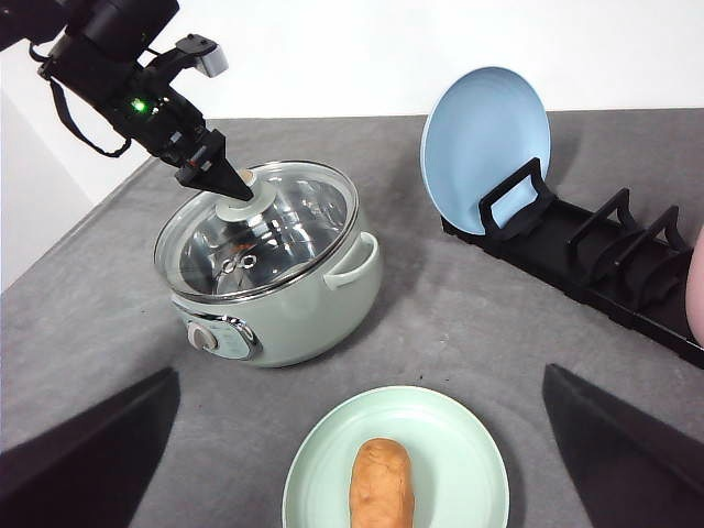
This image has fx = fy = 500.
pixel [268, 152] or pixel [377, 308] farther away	Pixel [268, 152].
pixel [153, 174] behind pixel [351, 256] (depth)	510 millimetres.
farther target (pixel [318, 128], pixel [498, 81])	Pixel [318, 128].
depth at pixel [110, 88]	417 millimetres.
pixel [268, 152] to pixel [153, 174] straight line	260 millimetres.
